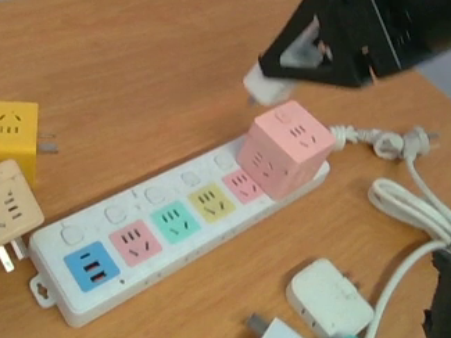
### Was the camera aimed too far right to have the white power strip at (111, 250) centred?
yes

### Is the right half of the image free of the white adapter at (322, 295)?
no

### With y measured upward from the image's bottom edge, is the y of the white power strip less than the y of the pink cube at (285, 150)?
yes

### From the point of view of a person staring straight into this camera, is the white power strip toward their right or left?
right

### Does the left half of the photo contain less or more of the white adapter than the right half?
less

